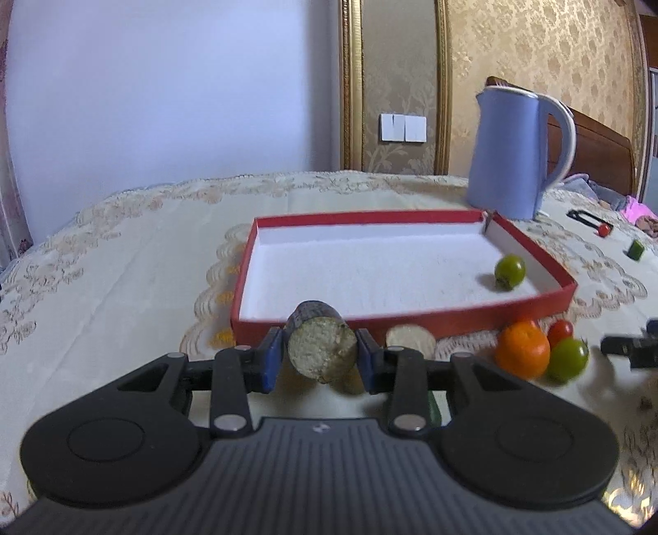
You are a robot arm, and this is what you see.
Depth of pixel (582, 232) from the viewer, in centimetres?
41.2cm
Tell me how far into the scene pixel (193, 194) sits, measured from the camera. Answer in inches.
21.3in
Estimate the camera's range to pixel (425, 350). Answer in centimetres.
16.8cm
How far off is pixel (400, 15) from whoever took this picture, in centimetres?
72.5cm
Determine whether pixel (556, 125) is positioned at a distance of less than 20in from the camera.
nope
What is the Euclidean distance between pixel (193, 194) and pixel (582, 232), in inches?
29.2in
